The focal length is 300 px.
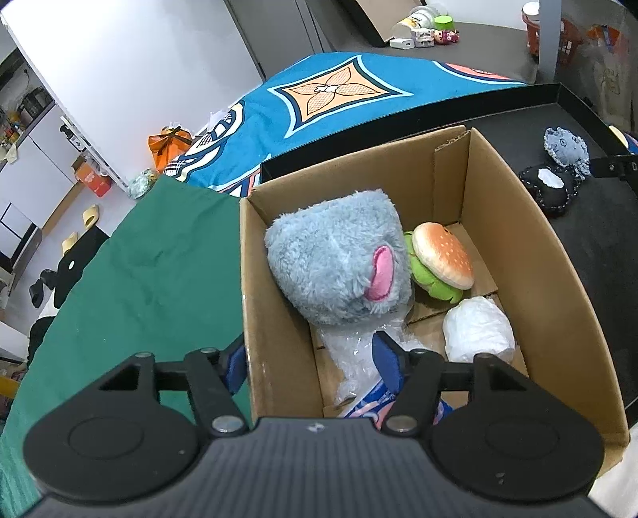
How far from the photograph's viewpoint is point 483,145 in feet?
0.47

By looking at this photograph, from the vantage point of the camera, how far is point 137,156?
3.702ft

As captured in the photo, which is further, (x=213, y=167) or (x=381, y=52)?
(x=381, y=52)

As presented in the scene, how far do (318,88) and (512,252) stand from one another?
40.3cm

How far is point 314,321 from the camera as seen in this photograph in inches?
6.76

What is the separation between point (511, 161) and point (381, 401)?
10.30 inches

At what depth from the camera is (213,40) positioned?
107.3cm

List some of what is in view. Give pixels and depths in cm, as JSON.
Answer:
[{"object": "green cloth", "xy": [139, 279], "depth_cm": 33.2}, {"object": "blue-pink packet", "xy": [367, 407], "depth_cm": 13.9}, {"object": "cardboard box", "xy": [275, 359], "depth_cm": 14.0}, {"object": "burger toy", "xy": [440, 259], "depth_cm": 15.6}, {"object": "grey plush", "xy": [335, 259], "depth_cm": 13.2}]

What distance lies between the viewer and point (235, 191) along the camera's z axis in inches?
13.71

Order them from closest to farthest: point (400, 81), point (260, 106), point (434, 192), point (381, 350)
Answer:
point (381, 350) → point (434, 192) → point (400, 81) → point (260, 106)

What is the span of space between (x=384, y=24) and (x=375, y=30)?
40mm

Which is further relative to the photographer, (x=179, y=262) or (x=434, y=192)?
(x=179, y=262)

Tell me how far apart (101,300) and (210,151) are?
0.907ft

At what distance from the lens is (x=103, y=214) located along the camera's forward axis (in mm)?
1371

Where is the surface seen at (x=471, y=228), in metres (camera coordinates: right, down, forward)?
(0.119, -0.029, 0.201)

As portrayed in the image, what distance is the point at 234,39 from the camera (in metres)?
1.15

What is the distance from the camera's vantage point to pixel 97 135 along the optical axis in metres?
0.94

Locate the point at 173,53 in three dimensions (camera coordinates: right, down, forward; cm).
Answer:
(-63.8, -96.7, 98.2)
